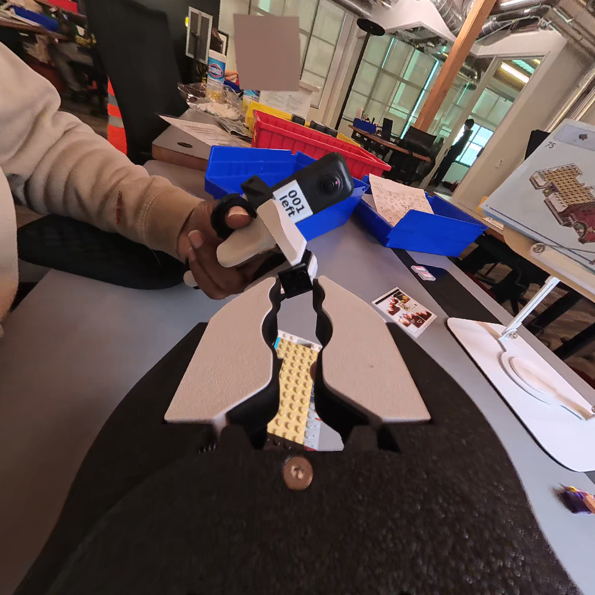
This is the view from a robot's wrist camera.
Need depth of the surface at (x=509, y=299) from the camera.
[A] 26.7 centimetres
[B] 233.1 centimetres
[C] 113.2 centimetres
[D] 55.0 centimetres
B
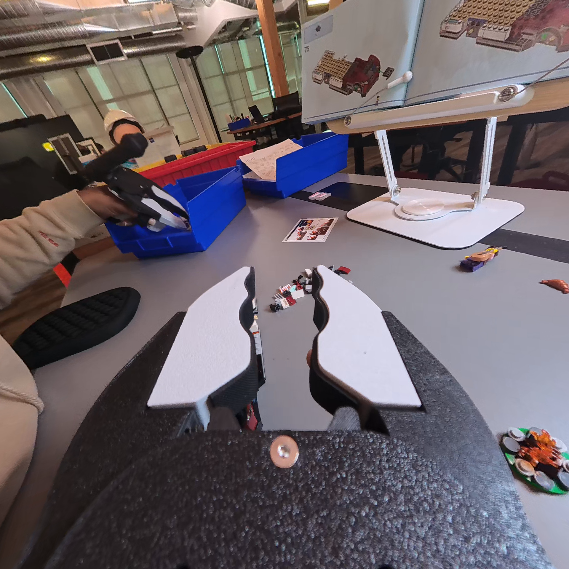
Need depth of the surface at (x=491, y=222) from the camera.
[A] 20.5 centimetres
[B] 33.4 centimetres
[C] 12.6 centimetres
B
